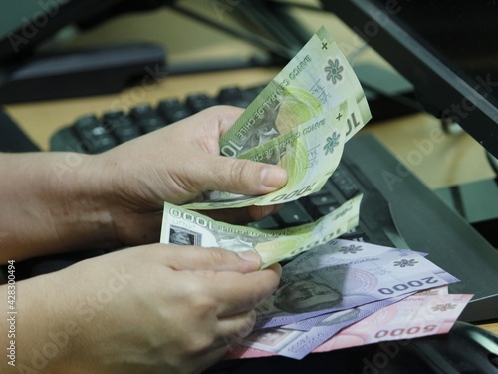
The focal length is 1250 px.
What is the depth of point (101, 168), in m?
0.806
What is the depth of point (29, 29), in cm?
101.0
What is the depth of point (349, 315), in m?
0.691
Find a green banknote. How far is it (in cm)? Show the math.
Pixel: (254, 237)
Opposite edges: (162, 233), (356, 225)
Span in the image = sqrt((356 - 162)**2 + (233 - 225)**2) = 194 px
Real span ~ 11.3 cm
Distance = focal length * real span / span in the image = 1250 * 11.3 / 194 = 72.8 cm
